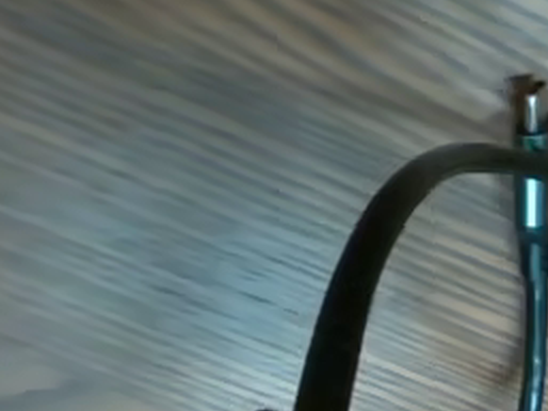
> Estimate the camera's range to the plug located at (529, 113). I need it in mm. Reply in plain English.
The plug located at (529, 113) has a depth from the camera of 133 millimetres.
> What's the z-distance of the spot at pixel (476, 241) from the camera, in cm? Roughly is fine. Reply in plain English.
In this image, the depth of the spot at pixel (476, 241) is roughly 15 centimetres.
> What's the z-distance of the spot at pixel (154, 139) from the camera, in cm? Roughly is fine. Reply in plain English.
The distance between the lens and the spot at pixel (154, 139) is 15 centimetres.
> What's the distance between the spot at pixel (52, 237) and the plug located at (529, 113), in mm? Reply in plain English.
The distance of the spot at pixel (52, 237) from the plug located at (529, 113) is about 106 millimetres.
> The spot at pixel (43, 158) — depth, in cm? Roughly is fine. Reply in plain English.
From the viewpoint of this photo, the spot at pixel (43, 158) is 15 centimetres away.
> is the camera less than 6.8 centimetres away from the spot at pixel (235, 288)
nope
